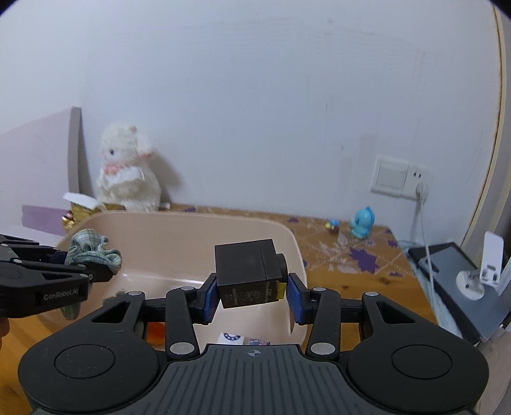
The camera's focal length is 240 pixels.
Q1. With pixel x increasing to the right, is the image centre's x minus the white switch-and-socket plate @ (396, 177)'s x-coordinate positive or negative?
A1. negative

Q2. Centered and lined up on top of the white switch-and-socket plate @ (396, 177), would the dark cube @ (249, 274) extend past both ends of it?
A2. no

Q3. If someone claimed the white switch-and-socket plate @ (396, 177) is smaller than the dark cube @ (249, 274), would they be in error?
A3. yes

